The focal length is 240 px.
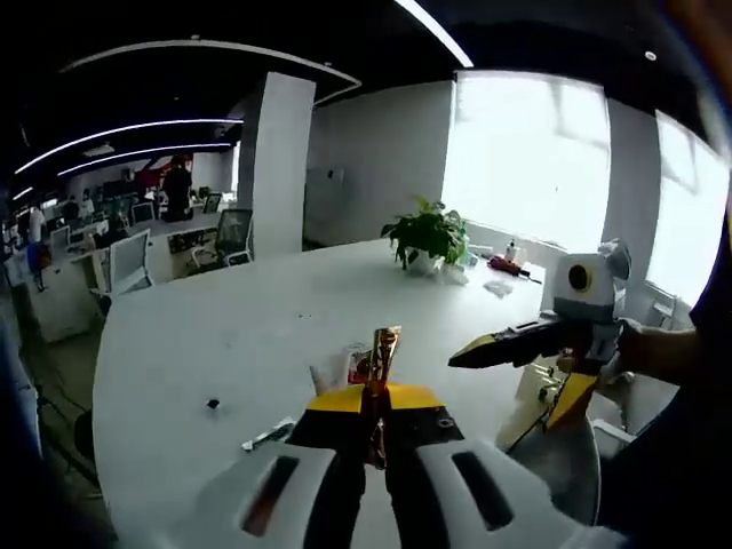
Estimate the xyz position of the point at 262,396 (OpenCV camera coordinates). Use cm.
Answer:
(-21.5, 24.2, 40.5)

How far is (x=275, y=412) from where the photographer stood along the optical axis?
0.375m

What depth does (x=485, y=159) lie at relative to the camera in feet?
6.926

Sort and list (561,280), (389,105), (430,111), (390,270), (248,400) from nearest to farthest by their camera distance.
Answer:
(561,280), (248,400), (390,270), (430,111), (389,105)

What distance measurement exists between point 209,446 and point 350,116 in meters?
3.833

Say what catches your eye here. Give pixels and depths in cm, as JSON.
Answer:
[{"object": "potted plant", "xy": [427, 235], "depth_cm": 103.0}, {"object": "skincare products", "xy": [349, 366], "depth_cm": 32.3}, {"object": "white table", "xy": [229, 332], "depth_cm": 57.7}]

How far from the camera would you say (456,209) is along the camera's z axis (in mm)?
2482

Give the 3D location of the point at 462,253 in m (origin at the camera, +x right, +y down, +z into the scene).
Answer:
(0.455, -0.108, 1.131)

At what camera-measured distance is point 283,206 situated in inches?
113.15

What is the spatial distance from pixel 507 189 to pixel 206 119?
18.069ft

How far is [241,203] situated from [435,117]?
263.8 centimetres

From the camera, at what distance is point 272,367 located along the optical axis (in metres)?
0.487

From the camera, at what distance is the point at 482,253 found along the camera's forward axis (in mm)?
1610

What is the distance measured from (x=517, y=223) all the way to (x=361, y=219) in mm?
2025

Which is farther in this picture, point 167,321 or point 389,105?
point 389,105

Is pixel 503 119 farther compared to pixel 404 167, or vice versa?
pixel 404 167

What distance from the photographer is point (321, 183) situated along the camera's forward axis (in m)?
3.492

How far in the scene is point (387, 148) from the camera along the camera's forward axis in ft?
9.113
